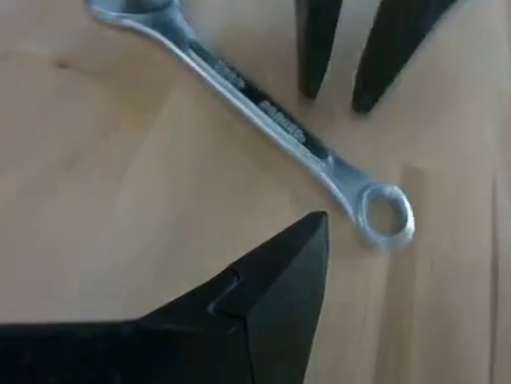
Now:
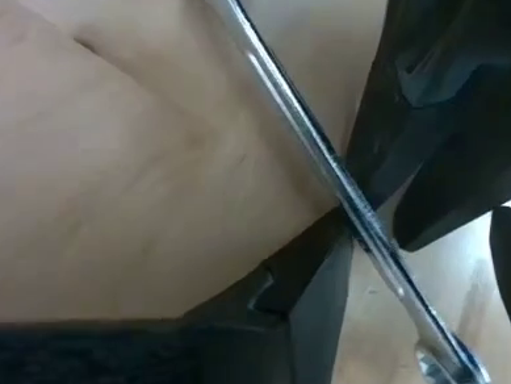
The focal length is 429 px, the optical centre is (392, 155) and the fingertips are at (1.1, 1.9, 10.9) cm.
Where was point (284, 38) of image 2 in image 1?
[222, 40]
